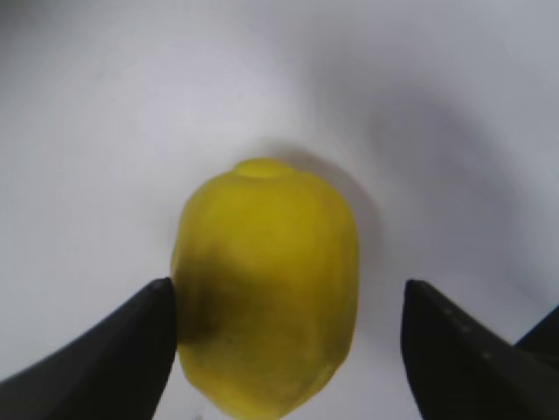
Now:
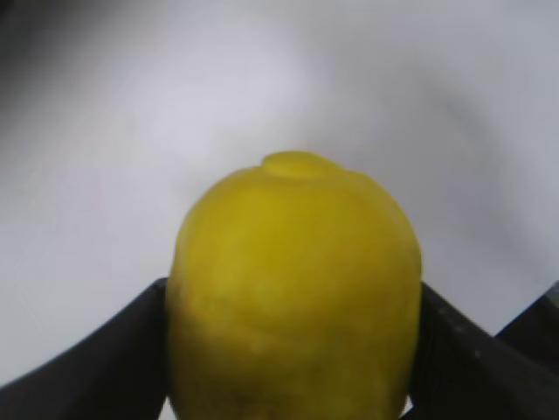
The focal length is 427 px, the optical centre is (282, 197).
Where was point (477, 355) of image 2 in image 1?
on the gripper
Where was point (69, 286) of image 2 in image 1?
[24, 252]
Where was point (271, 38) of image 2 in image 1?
out of view
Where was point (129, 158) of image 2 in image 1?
[95, 90]
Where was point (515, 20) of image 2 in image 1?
out of view
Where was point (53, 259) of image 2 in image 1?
[4, 218]
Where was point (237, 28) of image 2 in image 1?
out of view
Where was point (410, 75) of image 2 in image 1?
out of view
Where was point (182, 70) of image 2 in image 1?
out of view
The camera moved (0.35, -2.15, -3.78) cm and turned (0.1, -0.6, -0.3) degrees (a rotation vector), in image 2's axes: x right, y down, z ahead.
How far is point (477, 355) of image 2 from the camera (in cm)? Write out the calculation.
Match in image 1: it moves with the camera, so can't triangulate
Estimated depth ≈ 8.0 cm
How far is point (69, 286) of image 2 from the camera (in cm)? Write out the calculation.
Match in image 1: (24, 252)
Lens distortion: small
Without the rotation = (24, 252) rotated by (-0.1, 0.6, 0.3) degrees = (30, 251)
Parallax in x = 30 − 69 = -39 px
Pixels from centre = 30 − 282 = -252 px
Depth = (focal length × move right − pixels from centre × move ahead) / parallax = (427 × 0.35 − (-252) × (-3.78)) / (-39) = (149.45 − 952.56) / (-39) = -803.11 / (-39) = 20.6 cm
